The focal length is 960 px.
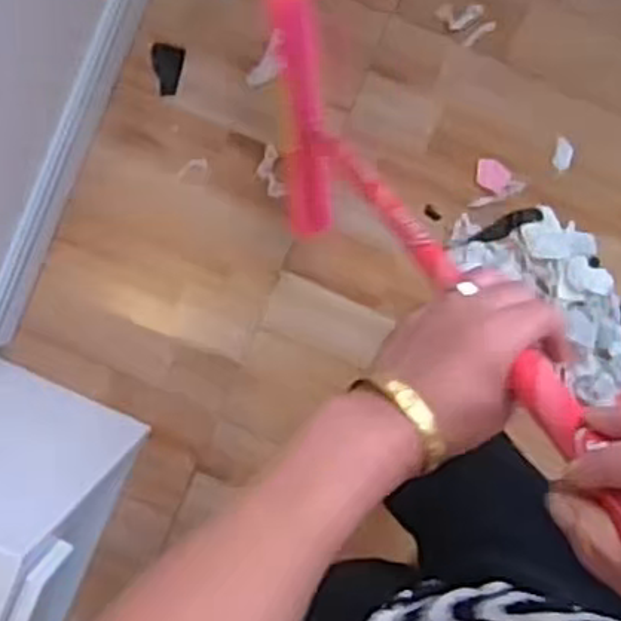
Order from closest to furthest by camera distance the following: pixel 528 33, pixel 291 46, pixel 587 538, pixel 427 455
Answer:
pixel 587 538
pixel 427 455
pixel 291 46
pixel 528 33

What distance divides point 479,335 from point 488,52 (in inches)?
32.29

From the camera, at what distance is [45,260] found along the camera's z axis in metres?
1.238

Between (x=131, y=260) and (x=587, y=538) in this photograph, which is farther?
(x=131, y=260)

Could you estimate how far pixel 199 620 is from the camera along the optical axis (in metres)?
0.403

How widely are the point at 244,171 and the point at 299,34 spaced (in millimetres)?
235

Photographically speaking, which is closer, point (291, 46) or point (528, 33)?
point (291, 46)

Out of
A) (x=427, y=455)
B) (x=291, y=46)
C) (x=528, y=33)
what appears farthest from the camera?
(x=528, y=33)

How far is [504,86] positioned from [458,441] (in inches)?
33.76

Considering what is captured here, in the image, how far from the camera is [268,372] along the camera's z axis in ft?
4.144

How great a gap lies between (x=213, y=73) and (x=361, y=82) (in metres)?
0.195

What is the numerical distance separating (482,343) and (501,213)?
77.0cm

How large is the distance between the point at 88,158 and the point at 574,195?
63.6 cm

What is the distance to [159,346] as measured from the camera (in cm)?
127.7

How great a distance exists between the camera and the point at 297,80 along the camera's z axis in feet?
3.521

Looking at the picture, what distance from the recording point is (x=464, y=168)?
1.230m

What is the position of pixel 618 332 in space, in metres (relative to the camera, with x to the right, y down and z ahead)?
(0.387, 0.026, 1.217)

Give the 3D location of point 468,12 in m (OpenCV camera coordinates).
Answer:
(0.199, -0.375, 1.196)

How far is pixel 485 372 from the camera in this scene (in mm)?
487

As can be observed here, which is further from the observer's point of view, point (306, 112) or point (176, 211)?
point (176, 211)

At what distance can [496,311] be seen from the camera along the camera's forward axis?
501 millimetres

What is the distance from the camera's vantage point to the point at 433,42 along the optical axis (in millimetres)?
1228

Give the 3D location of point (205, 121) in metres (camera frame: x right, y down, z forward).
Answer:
(-0.138, -0.249, 1.245)
